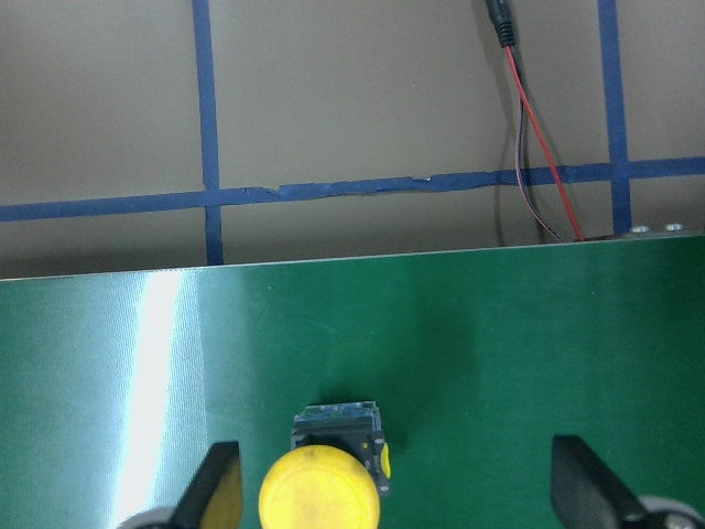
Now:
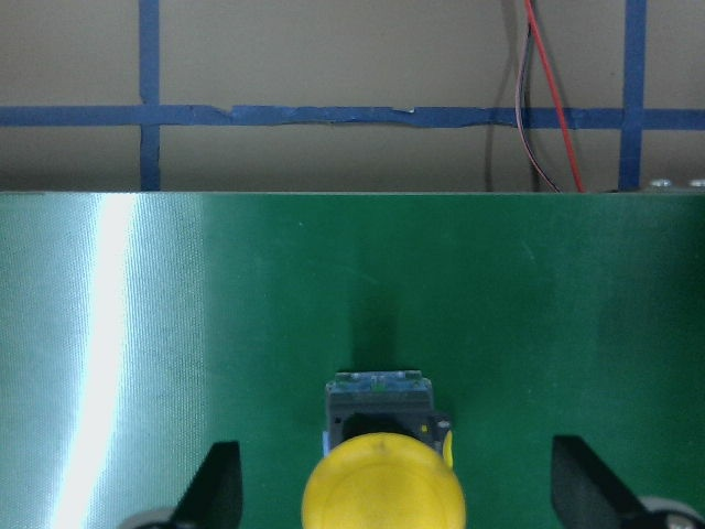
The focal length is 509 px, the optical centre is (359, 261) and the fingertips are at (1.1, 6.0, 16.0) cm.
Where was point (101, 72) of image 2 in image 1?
[172, 166]
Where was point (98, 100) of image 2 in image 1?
[170, 189]
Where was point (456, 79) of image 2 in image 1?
[464, 150]
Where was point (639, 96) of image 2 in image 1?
[623, 151]
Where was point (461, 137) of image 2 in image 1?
[472, 197]
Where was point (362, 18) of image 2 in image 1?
[381, 106]
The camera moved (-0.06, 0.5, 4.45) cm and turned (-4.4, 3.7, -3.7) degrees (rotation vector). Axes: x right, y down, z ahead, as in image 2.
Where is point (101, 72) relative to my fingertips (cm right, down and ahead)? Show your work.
Match in image 1: (172, 166)
Lens distortion: small
Without the rotation = (172, 166) rotated by (4.4, -3.7, 3.7) degrees = (138, 108)
Shift in x = 138 - 101 = 37 px
Pixels from centre = 138 - 359 = -221 px
Depth = (focal length * move right - pixels from centre * move ahead) / shift = (509 * (-0.06) - (-221) * 4.45) / 37 = (-30.54 - (-983.45)) / 37 = 952.91 / 37 = 25.8 cm
Right of the camera = (x - centre x) * depth / focal length = (101 - 359) * 25.8 / 509 = -13.1 cm
Down from the camera = (y - centre y) * depth / focal length = (72 - 261) * 25.8 / 509 = -9.6 cm
Offset = (right, down, depth) - fingertips = (-13.1, -9.6, 25.8) - (1.1, 6.0, 16.0) = (-14.2, -15.6, 9.8) cm
Between the fingers? no
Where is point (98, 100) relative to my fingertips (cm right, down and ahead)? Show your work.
Match in image 1: (170, 189)
Lens distortion: small
Without the rotation = (170, 189) rotated by (4.4, -3.7, 3.7) degrees = (135, 132)
Shift in x = 135 - 98 = 37 px
Pixels from centre = 135 - 359 = -224 px
Depth = (focal length * move right - pixels from centre * move ahead) / shift = (509 * (-0.06) - (-224) * 4.45) / 37 = (-30.54 - (-996.8)) / 37 = 966.26 / 37 = 26.1 cm
Right of the camera = (x - centre x) * depth / focal length = (98 - 359) * 26.1 / 509 = -13.4 cm
Down from the camera = (y - centre y) * depth / focal length = (100 - 261) * 26.1 / 509 = -8.3 cm
Offset = (right, down, depth) - fingertips = (-13.4, -8.3, 26.1) - (1.1, 6.0, 16.0) = (-14.5, -14.3, 10.1) cm
Between the fingers? no
